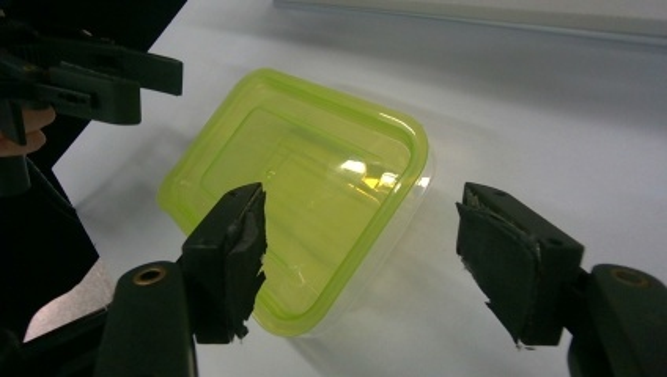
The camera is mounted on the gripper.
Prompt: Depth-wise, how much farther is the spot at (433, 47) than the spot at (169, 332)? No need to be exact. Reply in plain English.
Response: The spot at (433, 47) is farther by 175 mm.

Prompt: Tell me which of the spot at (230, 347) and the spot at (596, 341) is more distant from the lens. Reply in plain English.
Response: It's the spot at (230, 347).

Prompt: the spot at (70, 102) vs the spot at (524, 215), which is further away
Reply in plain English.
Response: That would be the spot at (70, 102).

